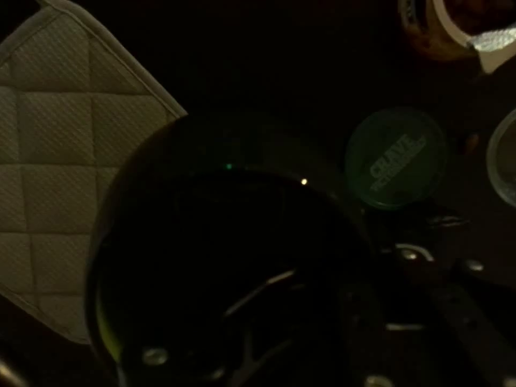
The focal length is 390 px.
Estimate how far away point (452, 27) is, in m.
0.256
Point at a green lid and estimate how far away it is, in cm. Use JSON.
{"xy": [396, 158], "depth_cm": 33.4}
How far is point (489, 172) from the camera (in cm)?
31.9
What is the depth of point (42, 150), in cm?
29.1
